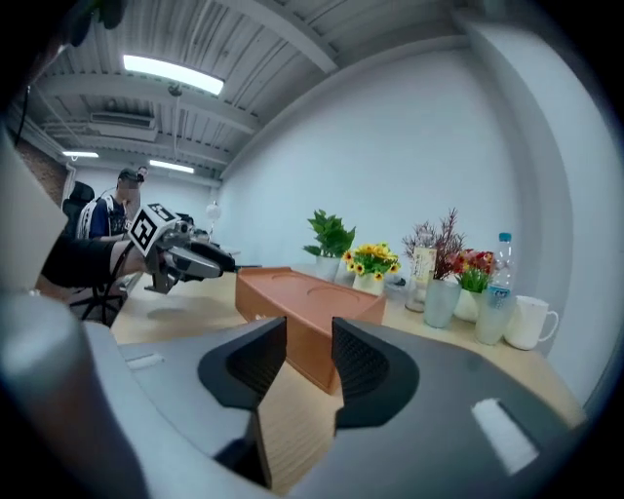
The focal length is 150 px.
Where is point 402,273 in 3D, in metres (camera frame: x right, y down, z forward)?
(0.528, 0.157, 0.772)

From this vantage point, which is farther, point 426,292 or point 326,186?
point 326,186

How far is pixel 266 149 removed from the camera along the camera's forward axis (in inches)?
81.49

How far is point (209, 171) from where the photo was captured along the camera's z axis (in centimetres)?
436.4

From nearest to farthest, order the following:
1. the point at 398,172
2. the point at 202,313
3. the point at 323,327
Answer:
the point at 323,327
the point at 202,313
the point at 398,172

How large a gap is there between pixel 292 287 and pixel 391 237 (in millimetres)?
801

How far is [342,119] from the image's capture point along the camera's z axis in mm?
1078

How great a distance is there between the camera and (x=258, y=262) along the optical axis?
201.7 cm

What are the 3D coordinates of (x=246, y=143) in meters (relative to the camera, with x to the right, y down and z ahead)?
(-1.412, -2.214, 2.620)

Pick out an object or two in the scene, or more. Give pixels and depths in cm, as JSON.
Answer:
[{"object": "box", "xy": [292, 287], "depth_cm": 24.5}]

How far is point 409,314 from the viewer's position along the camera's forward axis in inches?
12.27

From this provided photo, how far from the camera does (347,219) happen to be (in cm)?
107.0

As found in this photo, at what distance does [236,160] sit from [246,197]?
158.5 cm

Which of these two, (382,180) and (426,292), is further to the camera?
(382,180)

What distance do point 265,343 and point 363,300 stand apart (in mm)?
178

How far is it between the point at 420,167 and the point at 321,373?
1.057 metres

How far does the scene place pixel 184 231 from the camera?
0.238 metres

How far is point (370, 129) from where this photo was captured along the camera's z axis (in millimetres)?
905
